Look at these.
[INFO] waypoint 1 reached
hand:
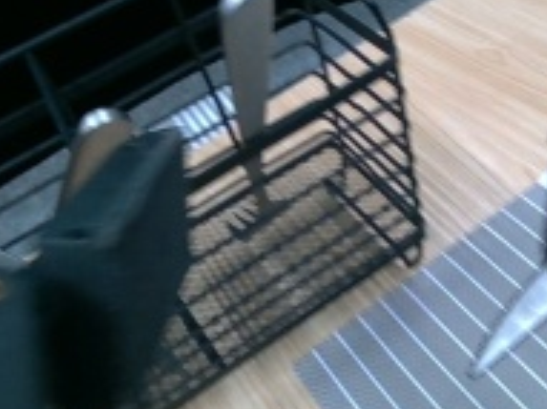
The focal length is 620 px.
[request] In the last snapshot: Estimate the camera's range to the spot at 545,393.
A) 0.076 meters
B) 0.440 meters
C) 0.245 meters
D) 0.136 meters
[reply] C
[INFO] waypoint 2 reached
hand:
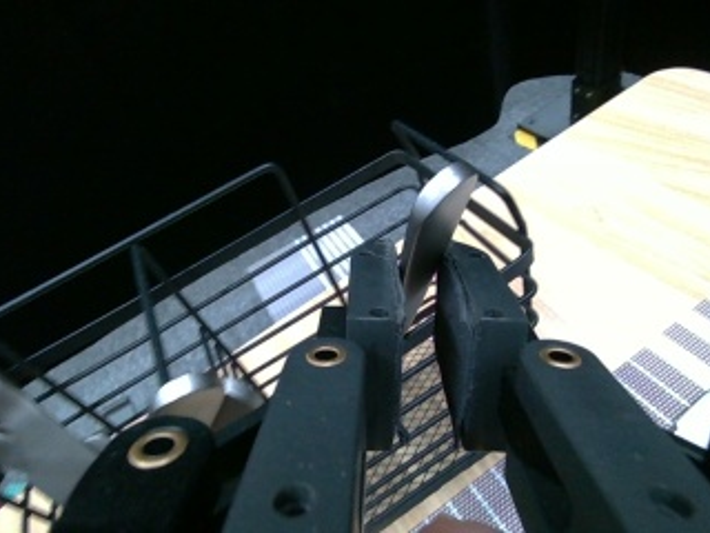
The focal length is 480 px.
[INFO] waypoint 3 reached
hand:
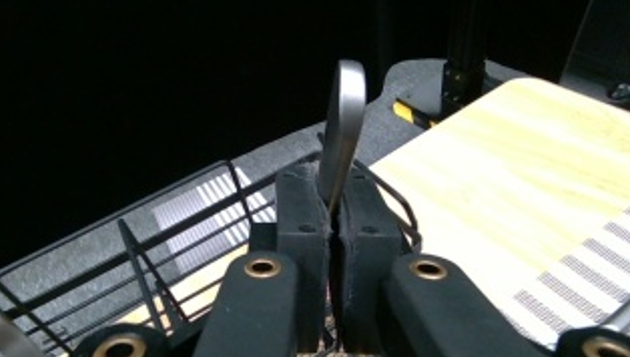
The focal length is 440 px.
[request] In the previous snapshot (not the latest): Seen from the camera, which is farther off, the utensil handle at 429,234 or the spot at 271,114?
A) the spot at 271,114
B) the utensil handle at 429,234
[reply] A
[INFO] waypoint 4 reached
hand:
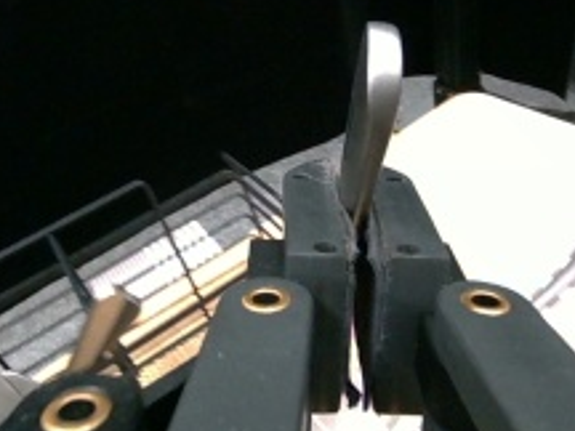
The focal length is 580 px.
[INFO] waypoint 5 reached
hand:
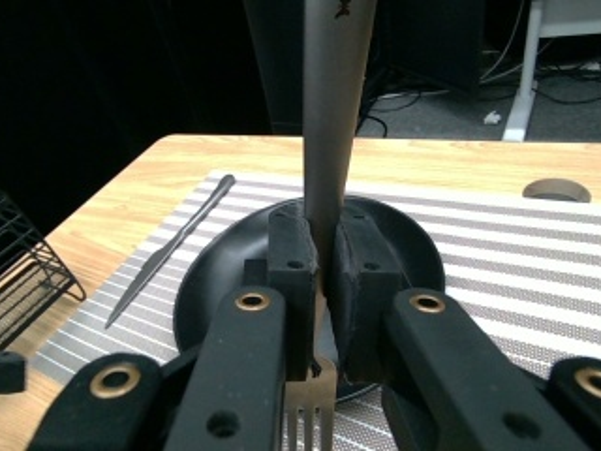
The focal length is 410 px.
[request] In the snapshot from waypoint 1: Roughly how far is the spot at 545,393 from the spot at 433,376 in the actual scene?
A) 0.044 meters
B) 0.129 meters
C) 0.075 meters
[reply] A
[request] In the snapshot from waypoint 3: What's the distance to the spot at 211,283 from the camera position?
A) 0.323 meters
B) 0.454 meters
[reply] A
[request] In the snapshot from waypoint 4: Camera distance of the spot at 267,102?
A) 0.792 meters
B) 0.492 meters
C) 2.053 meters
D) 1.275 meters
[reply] D
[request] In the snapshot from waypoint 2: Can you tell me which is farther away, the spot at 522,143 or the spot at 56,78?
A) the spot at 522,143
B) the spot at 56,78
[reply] A
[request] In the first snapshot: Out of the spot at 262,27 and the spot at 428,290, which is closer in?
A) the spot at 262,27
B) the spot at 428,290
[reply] A
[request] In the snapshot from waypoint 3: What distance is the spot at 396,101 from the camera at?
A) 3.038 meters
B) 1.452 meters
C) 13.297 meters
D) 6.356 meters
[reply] B
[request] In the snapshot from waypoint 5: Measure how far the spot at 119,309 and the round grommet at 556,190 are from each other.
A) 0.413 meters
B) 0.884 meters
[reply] A
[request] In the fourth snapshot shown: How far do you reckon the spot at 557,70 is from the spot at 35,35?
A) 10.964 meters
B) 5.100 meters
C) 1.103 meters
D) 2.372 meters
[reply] C
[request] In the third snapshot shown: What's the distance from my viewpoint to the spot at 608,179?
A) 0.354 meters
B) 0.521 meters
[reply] A
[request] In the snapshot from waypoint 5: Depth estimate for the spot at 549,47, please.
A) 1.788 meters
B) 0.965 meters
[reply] A
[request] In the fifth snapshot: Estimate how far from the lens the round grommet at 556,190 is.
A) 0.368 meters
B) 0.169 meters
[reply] A
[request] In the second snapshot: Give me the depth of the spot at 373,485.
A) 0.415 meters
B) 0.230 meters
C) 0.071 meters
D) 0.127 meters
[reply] B
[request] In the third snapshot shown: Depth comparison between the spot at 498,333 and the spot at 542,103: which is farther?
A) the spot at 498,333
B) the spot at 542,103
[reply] B
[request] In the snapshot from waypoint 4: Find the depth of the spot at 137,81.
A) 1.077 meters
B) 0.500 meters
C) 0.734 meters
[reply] A
